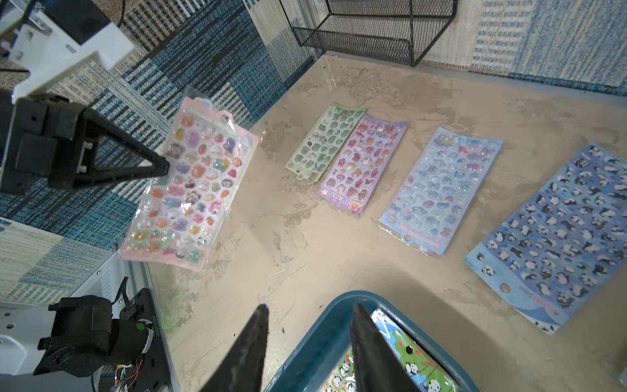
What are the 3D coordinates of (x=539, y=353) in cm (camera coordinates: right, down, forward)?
(23.2, 15.0, 22.2)

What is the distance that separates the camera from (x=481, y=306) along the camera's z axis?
0.840 feet

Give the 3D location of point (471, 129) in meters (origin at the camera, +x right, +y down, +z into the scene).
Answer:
(0.272, -0.102, 0.370)

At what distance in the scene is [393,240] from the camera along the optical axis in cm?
33.1

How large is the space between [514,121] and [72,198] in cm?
89.1

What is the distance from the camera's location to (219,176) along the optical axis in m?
0.276

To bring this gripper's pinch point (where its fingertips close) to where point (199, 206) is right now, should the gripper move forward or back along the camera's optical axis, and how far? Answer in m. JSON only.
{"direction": "forward", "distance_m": 0.179}

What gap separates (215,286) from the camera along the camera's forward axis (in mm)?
412

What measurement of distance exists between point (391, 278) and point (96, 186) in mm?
348

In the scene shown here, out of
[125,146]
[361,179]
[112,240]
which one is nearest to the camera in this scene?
[125,146]

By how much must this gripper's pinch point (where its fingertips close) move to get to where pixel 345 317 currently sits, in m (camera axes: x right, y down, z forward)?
(0.044, 0.093, 0.182)

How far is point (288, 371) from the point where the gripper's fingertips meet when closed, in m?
0.208

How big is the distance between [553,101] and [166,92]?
747mm

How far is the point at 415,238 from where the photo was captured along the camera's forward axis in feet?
1.045

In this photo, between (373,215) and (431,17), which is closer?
(373,215)

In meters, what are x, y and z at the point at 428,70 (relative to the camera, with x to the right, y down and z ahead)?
(0.257, -0.249, 0.473)

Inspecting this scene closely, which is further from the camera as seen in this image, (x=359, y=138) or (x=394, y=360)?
(x=359, y=138)

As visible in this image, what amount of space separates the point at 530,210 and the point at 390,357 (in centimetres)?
33.0

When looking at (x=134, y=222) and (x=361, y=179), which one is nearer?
(x=134, y=222)

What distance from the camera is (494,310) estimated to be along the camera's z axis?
0.251m

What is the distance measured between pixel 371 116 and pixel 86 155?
1.472 ft

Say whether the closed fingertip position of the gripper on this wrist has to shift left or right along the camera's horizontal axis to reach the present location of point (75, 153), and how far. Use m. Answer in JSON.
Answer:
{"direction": "left", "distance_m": 0.194}

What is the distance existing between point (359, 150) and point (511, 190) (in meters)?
0.235

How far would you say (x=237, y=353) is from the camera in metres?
0.068

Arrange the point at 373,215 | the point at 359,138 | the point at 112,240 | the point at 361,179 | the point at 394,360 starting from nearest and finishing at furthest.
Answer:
the point at 394,360
the point at 373,215
the point at 361,179
the point at 359,138
the point at 112,240

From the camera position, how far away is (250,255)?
41.6cm

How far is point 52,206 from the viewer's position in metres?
0.489
